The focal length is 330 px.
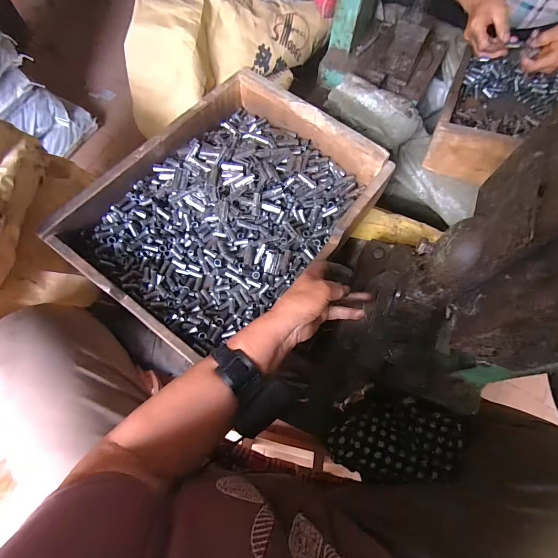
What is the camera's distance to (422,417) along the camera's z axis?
1.577 feet

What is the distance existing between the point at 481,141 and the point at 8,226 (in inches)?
28.57

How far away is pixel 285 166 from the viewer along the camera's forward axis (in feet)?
1.859

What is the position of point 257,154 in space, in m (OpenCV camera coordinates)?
(-0.036, -0.212, 0.553)

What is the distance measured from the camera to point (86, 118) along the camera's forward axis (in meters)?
1.055

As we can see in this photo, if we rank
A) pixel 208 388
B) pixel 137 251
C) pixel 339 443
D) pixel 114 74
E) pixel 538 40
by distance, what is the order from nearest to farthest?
pixel 208 388
pixel 339 443
pixel 137 251
pixel 538 40
pixel 114 74

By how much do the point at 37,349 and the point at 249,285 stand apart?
29.5 cm

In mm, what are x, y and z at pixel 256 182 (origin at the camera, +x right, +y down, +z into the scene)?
(-39, -166, 559)

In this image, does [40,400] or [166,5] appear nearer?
[40,400]

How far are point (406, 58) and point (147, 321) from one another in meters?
0.680

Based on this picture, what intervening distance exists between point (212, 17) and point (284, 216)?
55.5 centimetres

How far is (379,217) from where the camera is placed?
0.606 m

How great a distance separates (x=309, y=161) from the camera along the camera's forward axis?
58.9 cm

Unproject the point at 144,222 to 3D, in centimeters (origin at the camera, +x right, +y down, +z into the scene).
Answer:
(-22.4, -9.4, 54.2)

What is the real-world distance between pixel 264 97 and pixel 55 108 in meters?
0.789

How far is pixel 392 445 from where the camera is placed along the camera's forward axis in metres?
0.466

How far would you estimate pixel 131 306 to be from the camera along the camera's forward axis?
474 millimetres

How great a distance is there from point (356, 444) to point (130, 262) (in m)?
0.437

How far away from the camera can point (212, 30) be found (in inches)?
30.12

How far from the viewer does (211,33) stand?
2.511 feet

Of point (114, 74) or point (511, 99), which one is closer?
point (511, 99)

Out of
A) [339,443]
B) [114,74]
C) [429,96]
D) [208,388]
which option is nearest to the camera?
[208,388]
